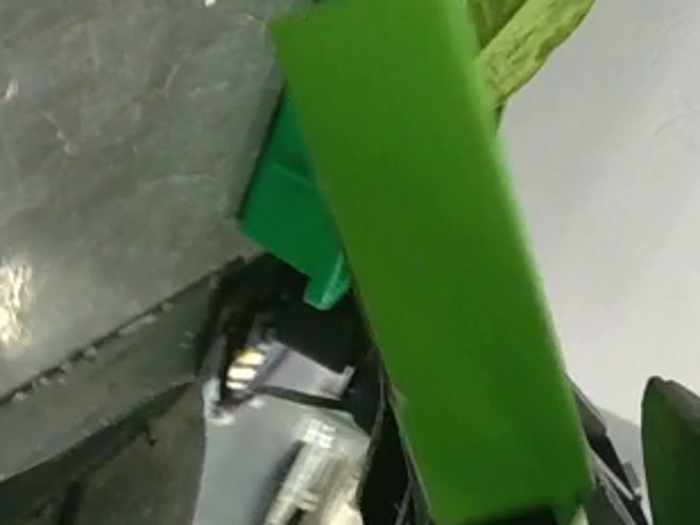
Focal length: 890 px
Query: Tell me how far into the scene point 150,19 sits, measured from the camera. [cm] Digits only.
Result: 29.3
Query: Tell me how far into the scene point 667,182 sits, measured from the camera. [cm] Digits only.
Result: 76.7
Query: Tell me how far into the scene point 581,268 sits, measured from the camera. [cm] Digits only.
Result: 81.8
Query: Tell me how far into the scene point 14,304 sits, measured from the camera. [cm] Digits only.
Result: 30.5
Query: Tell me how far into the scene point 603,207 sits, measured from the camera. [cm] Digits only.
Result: 79.5
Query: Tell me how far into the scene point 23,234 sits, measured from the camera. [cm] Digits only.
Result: 28.8
